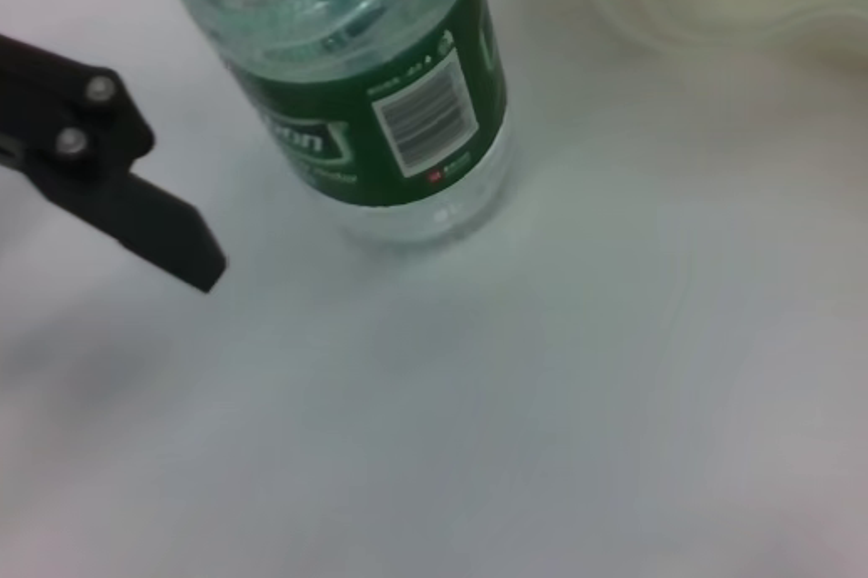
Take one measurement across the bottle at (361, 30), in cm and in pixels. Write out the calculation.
True span ~ 5.5 cm
Edges: (221, 60), (486, 4)
Apparent span = sqrt((486 - 221)**2 + (60 - 4)**2) = 271 px
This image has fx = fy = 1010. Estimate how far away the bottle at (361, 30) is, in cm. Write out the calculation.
Distance from the camera = focal length * true span / apparent span = 1010 * 5.5 / 271 = 20.5 cm
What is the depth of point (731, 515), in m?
0.224
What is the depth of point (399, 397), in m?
0.252
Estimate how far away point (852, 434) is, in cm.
22.9
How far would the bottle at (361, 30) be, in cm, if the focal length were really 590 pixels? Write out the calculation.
Distance from the camera = focal length * true span / apparent span = 590 * 5.5 / 271 = 12.0 cm
